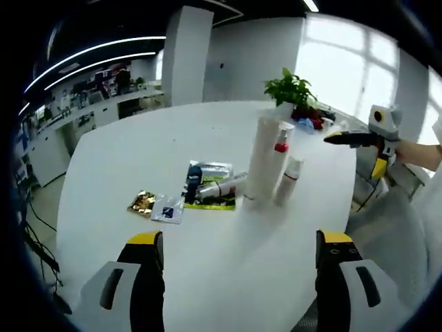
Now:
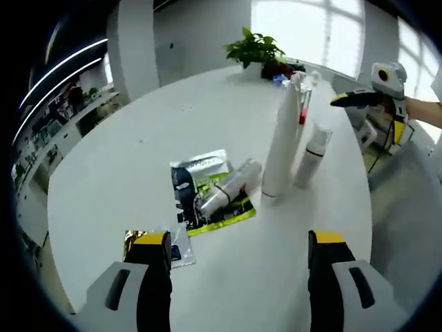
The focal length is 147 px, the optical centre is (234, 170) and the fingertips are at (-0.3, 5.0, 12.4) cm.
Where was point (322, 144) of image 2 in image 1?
[295, 170]
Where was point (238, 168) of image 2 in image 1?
[234, 176]
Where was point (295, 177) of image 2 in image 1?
[275, 195]
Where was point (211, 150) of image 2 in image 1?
[223, 162]
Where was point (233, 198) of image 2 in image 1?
[223, 194]
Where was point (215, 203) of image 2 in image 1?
[210, 192]
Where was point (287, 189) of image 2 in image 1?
[268, 203]
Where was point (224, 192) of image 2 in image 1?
[219, 187]
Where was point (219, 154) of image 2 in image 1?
[228, 166]
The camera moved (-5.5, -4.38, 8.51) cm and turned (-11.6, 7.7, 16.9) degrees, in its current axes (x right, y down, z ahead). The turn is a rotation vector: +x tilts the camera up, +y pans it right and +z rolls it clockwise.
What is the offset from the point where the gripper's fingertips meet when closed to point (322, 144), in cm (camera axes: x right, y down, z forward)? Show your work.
Match in image 1: (295, 170)
Lens distortion: too large to triangulate
Depth ≈ 17.1 cm
Right of the camera ≈ 11.8 cm
Down from the camera ≈ -3.6 cm
From the fingertips = (right, down, depth) - fingertips = (11.8, -3.6, 17.1) - (-0.3, 5.0, 12.4) = (12.1, -8.6, 4.7) cm
Between the fingers? no
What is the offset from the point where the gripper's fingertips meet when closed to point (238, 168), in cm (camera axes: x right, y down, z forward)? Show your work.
Match in image 1: (234, 176)
Lens distortion: small
Without the rotation = (234, 176) rotated by (11.6, -7.7, -16.9) degrees = (212, 149)
Parallax in x = 212 - 238 = -26 px
Pixels from centre = 212 - 234 = -22 px
Depth = (focal length * move right - pixels from centre * move ahead) / parallax = (147 * (-5.5) - (-22) * 8.51) / (-26) = (-808.5 - (-187.22)) / (-26) = -621.28 / (-26) = 23.9 cm
Right of the camera = (x - centre x) * depth / focal length = (238 - 234) * 23.9 / 147 = 0.7 cm
Down from the camera = (y - centre y) * depth / focal length = (168 - 170) * 23.9 / 147 = -0.3 cm
From the fingertips = (right, down, depth) - fingertips = (0.7, -0.3, 23.9) - (-0.3, 5.0, 12.4) = (1.0, -5.3, 11.5) cm
Between the fingers? no
